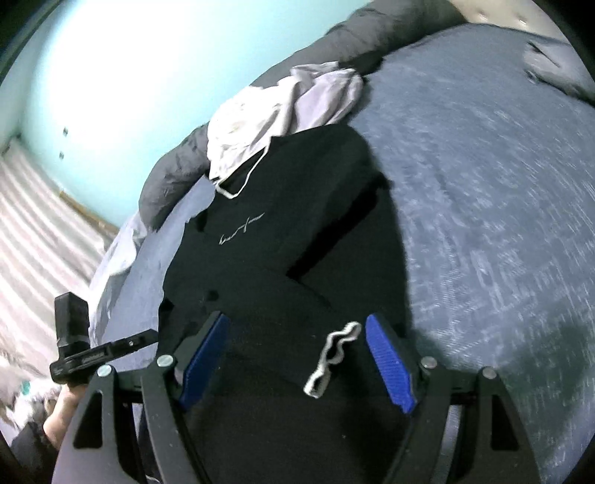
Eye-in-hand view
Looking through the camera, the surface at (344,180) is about 23 cm away.
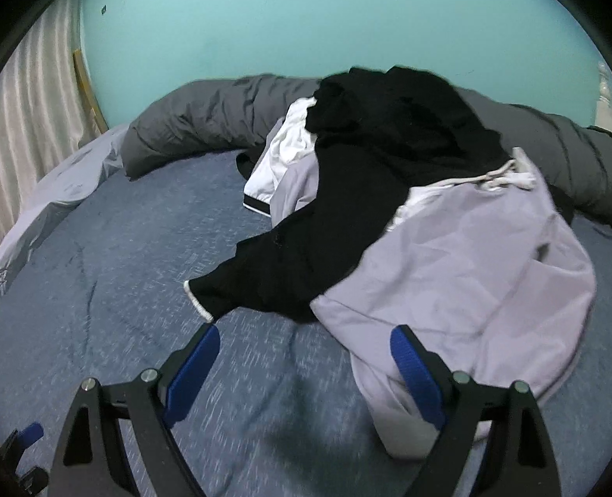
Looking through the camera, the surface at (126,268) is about 32 cm away.
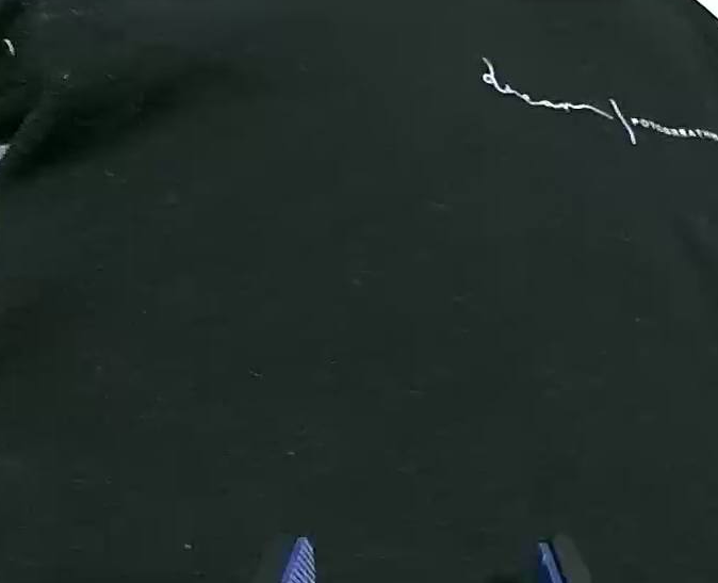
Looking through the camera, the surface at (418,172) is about 21 cm away.
